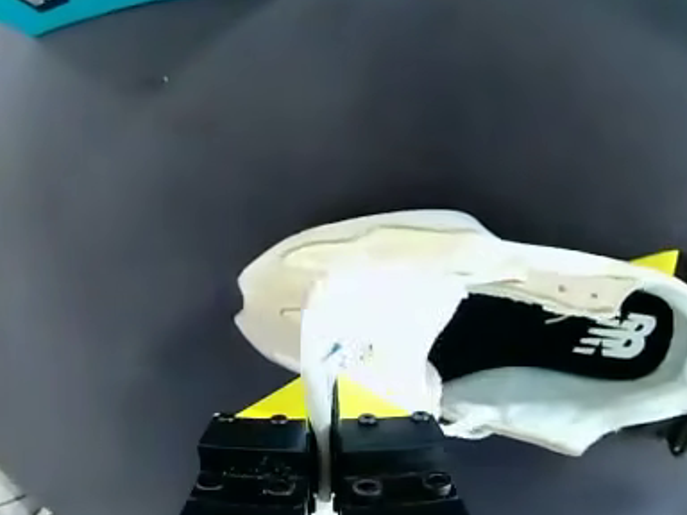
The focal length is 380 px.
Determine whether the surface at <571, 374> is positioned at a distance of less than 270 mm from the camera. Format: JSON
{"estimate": true}
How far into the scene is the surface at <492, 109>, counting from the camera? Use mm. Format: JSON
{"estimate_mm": 228}
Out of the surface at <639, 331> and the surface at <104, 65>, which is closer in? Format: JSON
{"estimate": "surface at <639, 331>"}
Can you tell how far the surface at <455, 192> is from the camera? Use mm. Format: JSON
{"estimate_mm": 234}
